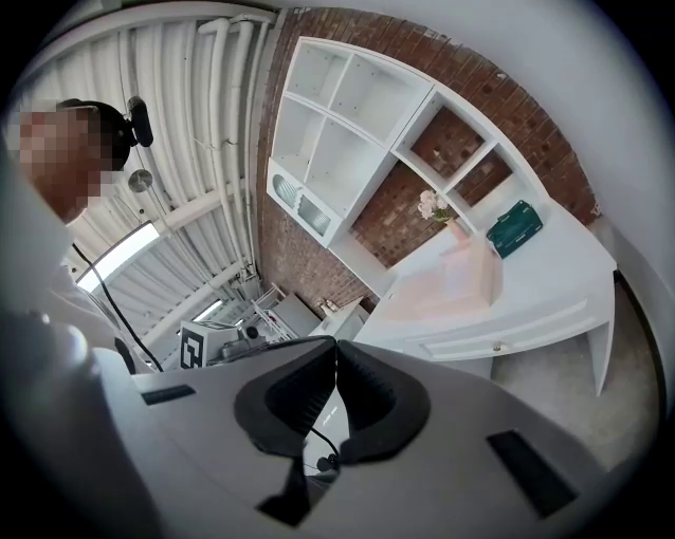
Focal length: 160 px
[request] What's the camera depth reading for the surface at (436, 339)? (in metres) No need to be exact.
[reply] 0.44 m
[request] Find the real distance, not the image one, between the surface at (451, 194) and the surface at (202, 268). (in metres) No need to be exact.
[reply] 3.43 m
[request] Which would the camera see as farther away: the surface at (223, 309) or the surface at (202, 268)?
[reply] The surface at (223, 309)
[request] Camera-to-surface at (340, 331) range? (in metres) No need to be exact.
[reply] 1.48 m
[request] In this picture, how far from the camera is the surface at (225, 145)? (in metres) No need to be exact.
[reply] 1.10 m
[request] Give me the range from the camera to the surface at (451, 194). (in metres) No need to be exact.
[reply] 0.52 m
